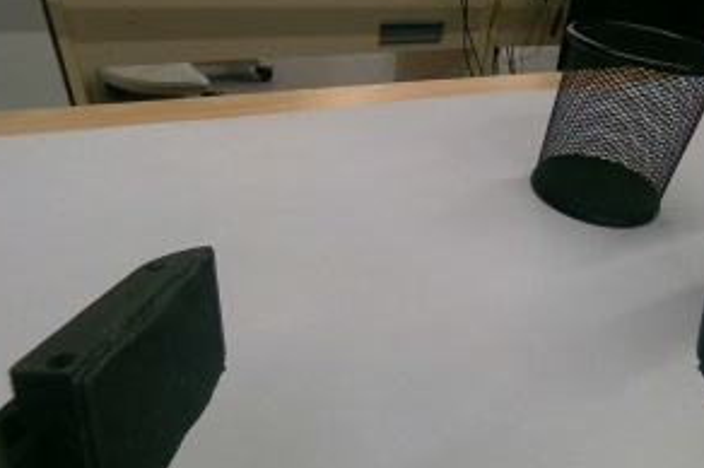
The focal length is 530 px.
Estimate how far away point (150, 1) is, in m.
1.204
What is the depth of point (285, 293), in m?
0.238
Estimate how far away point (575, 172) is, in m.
0.309
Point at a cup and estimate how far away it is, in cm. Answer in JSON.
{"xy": [637, 73], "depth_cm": 26.6}
